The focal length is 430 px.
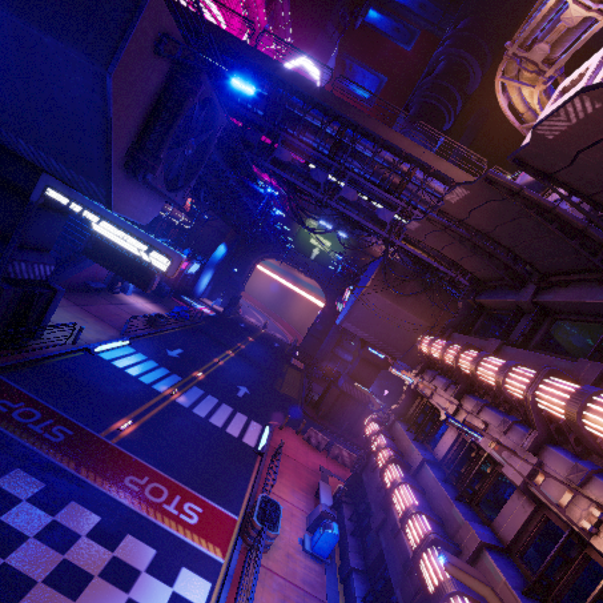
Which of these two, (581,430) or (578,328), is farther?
(578,328)

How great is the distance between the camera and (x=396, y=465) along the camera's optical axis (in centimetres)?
1456

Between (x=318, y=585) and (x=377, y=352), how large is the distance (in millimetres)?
8641

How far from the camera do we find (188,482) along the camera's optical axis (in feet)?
50.7

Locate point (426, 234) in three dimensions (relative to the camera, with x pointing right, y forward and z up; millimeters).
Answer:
(4940, 17564, 2560)

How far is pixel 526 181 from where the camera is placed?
18.5 meters

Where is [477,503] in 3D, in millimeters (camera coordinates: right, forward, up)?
(4834, 11513, -5628)

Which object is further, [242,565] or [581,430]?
[242,565]

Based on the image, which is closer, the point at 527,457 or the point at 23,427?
the point at 527,457

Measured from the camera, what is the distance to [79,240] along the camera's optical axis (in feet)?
106

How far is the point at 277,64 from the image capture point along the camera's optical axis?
26.8 metres

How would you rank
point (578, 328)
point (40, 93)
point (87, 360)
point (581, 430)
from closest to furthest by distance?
point (581, 430), point (578, 328), point (40, 93), point (87, 360)

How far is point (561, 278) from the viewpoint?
503 inches

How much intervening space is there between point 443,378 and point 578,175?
10376 mm

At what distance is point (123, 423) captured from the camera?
663 inches

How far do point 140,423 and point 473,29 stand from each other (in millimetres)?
66233

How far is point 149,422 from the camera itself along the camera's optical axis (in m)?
18.2

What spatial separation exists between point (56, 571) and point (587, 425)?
458 inches

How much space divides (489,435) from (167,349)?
1021 inches

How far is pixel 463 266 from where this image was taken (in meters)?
18.8

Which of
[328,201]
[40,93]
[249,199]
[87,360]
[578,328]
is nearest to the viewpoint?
[578,328]

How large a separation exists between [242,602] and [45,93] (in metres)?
16.3

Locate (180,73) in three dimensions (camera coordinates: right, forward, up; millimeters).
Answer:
(-4139, 15012, 7597)
